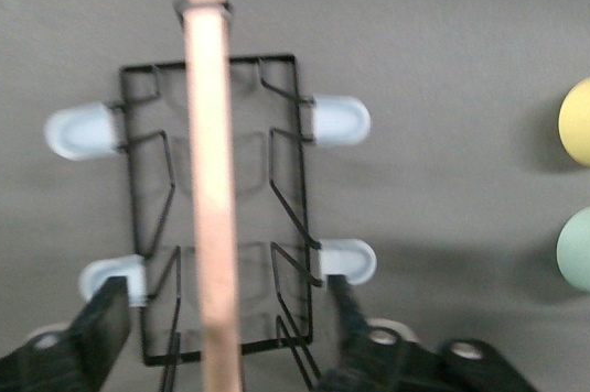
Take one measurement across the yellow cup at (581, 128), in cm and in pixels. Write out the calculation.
Real span: about 6.7 cm
Edges: (581, 82), (581, 163)
Span in pixels = 163 - 82 = 81 px
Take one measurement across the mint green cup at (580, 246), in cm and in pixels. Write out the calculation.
Real span: about 6.4 cm
Edges: (580, 210), (580, 289)
Span in pixels = 289 - 210 = 79 px
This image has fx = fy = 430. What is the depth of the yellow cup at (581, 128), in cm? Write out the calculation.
Distance = focal length * real span / span in pixels = 430 * 6.7 / 81 = 35.6 cm
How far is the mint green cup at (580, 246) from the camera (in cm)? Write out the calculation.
Distance = focal length * real span / span in pixels = 430 * 6.4 / 79 = 34.8 cm
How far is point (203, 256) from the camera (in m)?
0.163
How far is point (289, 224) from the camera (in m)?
0.340
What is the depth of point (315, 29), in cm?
33.4
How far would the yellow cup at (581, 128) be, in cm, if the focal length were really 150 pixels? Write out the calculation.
Distance = focal length * real span / span in pixels = 150 * 6.7 / 81 = 12.4 cm
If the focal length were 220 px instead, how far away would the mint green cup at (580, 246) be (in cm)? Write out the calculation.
Distance = focal length * real span / span in pixels = 220 * 6.4 / 79 = 17.8 cm
